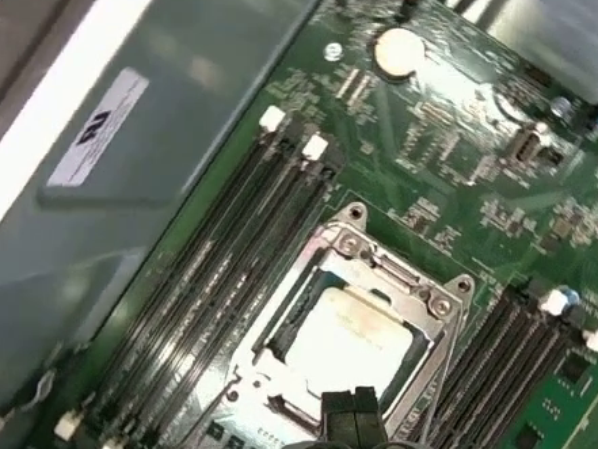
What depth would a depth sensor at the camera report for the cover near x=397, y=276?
22.4 centimetres
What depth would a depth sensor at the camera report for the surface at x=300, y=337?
22.3 centimetres
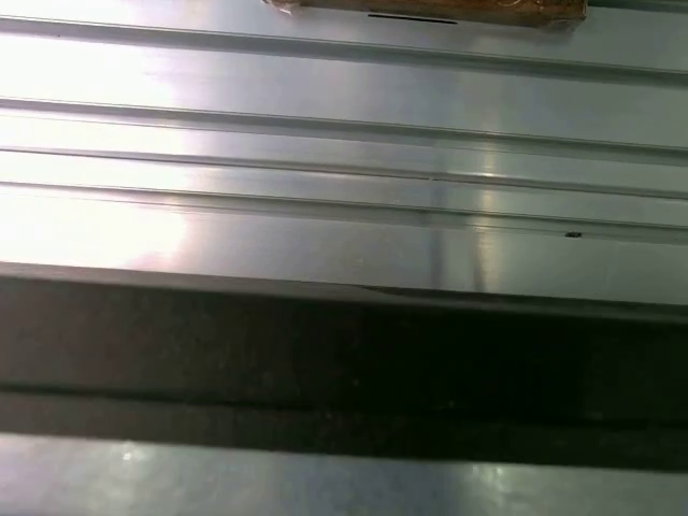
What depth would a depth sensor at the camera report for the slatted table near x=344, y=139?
21.4 centimetres
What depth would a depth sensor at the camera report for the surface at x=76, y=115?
21.0 centimetres
